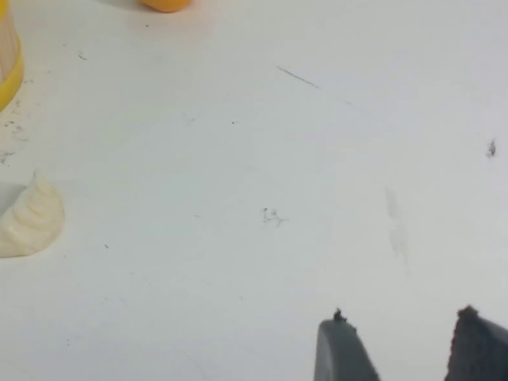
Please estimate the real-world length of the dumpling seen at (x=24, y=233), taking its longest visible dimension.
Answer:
4.4 cm
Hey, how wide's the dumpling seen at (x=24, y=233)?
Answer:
2.8 cm
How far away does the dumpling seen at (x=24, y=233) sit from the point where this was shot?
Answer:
29.6 cm
